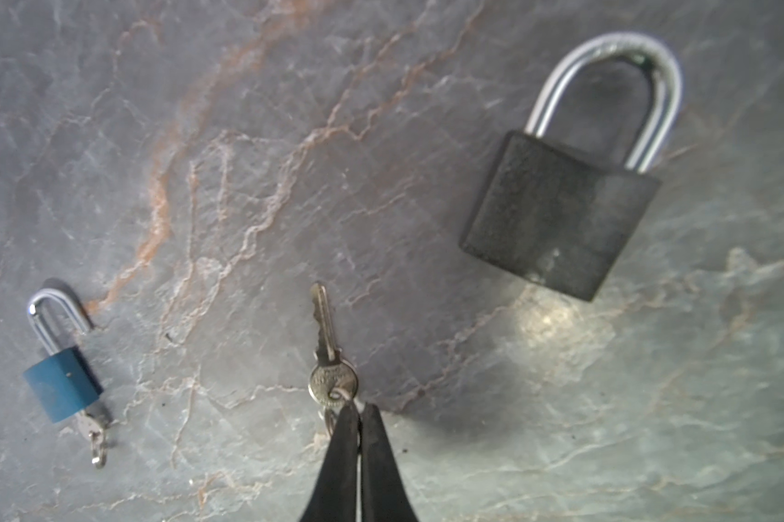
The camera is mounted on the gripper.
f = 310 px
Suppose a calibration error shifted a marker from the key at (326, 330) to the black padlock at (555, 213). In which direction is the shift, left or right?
Right.
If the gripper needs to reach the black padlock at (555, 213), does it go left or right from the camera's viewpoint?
Right.
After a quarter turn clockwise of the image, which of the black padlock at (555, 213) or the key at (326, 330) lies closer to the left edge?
The key.
